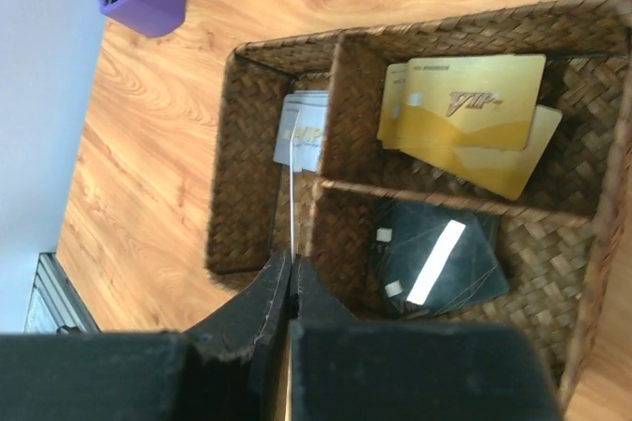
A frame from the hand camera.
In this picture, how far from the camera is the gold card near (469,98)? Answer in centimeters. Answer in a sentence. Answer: The camera is separated from the gold card near (469,98) by 25.1 cm.
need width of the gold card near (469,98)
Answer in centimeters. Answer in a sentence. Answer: To fit around the gold card near (469,98), the fingers should spread 5.6 cm.
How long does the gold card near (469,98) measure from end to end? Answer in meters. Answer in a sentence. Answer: Physically, the gold card near (469,98) is about 0.082 m in length.
